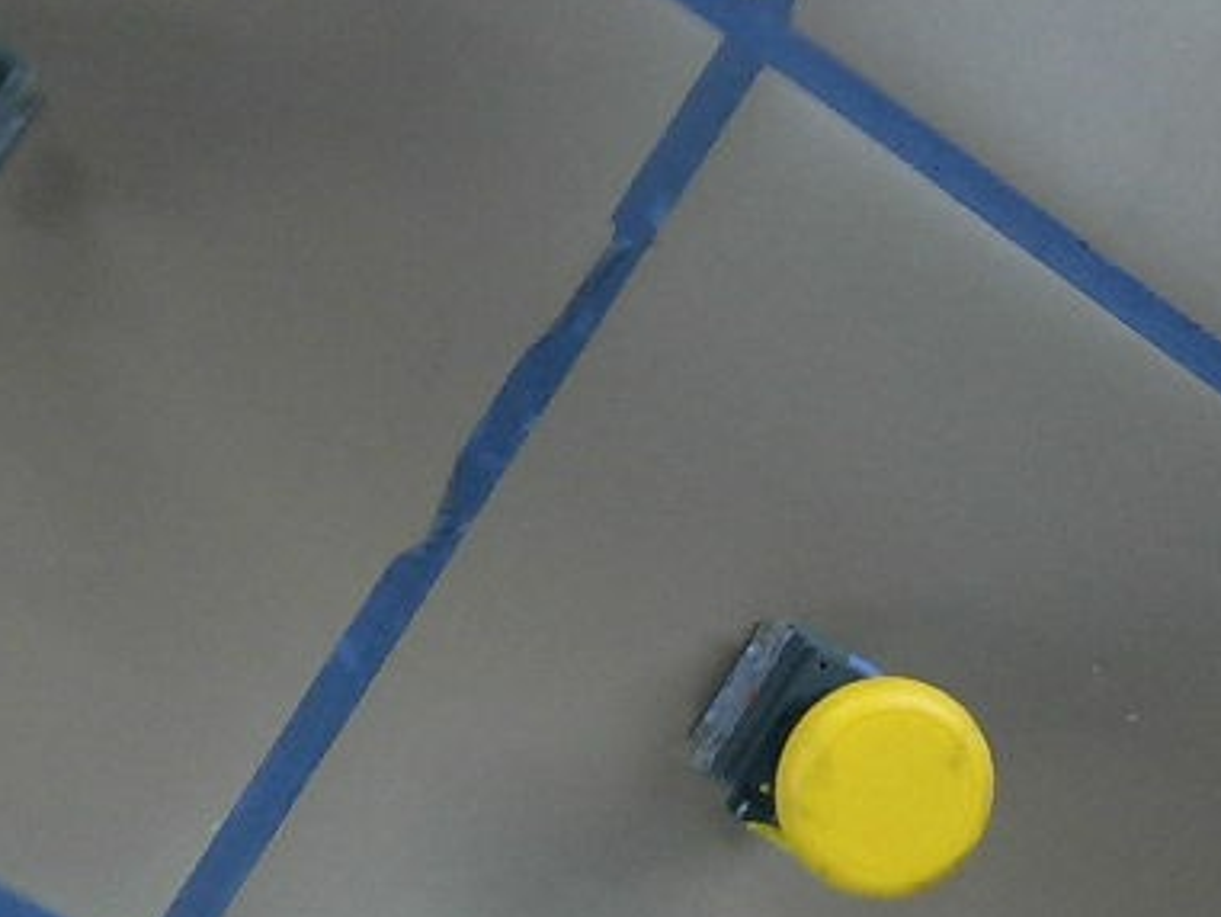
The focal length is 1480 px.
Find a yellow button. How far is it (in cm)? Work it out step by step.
Position in the image: (889, 780)
Edges: (807, 865), (963, 709)
Span in the image = sqrt((963 - 807)^2 + (865 - 709)^2) = 221 px
Physical span ≈ 3.9 cm
Depth = focal length * physical span / span in the image = 1480 * 3.9 / 221 = 26.1 cm
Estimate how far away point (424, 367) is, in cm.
30.6
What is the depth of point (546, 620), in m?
0.315
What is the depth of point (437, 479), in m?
0.308
